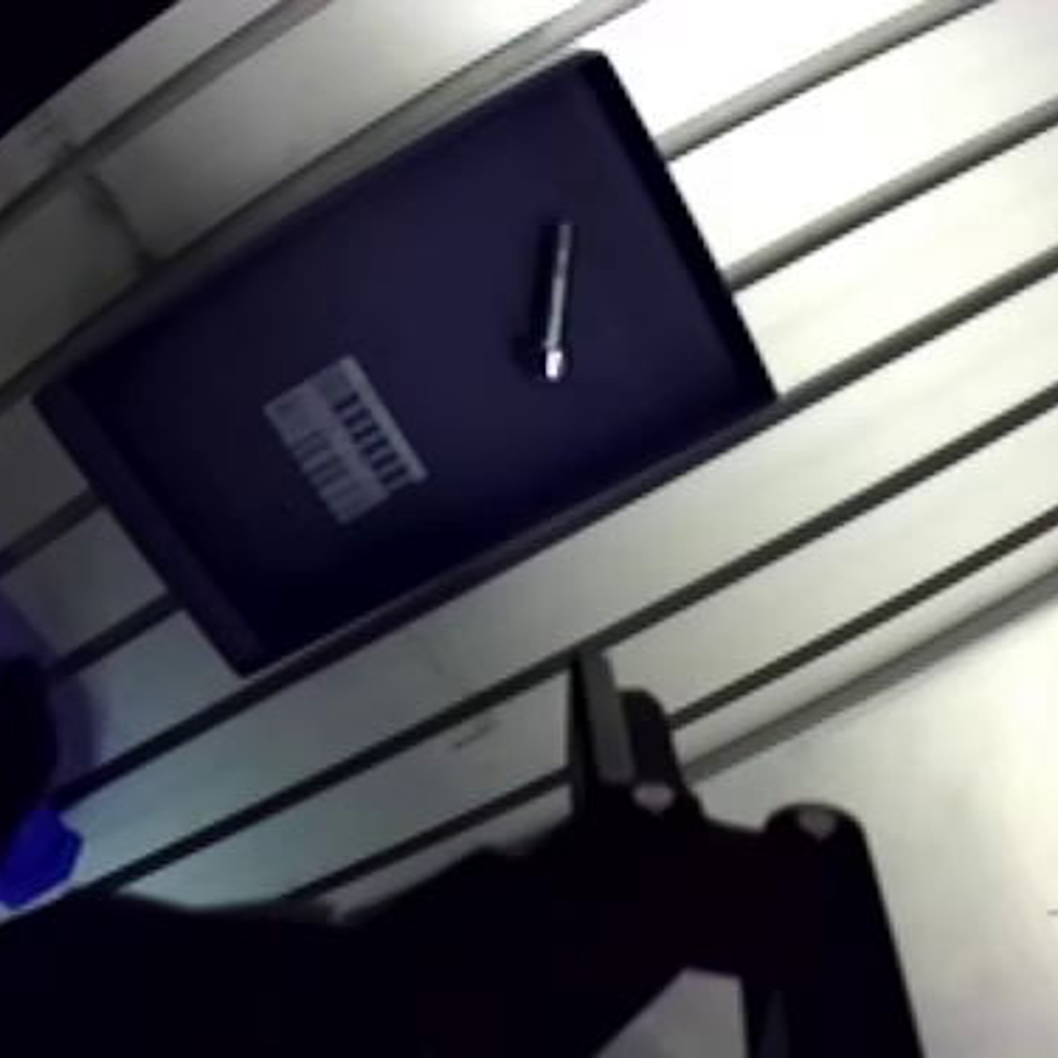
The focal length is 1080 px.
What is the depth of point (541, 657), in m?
0.412
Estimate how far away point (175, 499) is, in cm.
36.8
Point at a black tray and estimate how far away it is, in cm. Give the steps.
Location: (378, 302)
Edge pixels: (144, 550), (687, 219)
Span in the image = √((687 − 144)² + (550 − 219)²) = 636 px
Actual span ≈ 20.7 cm
Distance from the camera = focal length × actual span ÷ span in the image = 1080 × 20.7 ÷ 636 = 35.2 cm
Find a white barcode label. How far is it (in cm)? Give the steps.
Location: (333, 420)
Edge pixels: (307, 381), (382, 500)
Span in the image = √((382 − 307)² + (500 − 381)²) = 141 px
Actual span ≈ 4.9 cm
Distance from the camera = focal length × actual span ÷ span in the image = 1080 × 4.9 ÷ 141 = 37.5 cm
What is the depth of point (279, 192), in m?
0.333
